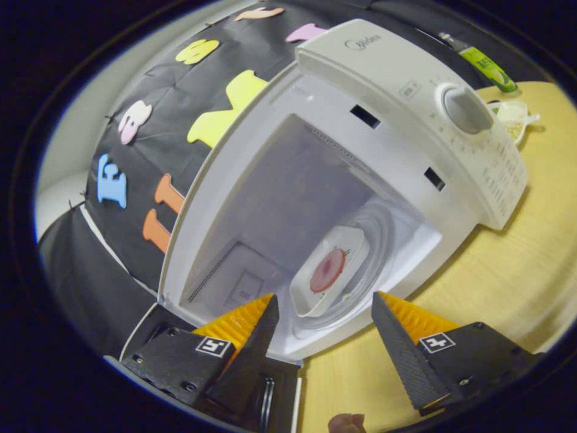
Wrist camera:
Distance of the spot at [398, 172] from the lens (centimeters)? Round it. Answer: About 13 centimeters
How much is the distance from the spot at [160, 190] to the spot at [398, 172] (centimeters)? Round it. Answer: About 77 centimeters
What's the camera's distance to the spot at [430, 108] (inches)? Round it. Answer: About 3 inches
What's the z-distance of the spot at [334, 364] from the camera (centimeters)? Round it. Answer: About 20 centimeters
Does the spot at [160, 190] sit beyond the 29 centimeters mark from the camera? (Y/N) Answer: Y
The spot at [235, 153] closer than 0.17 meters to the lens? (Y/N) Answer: Y
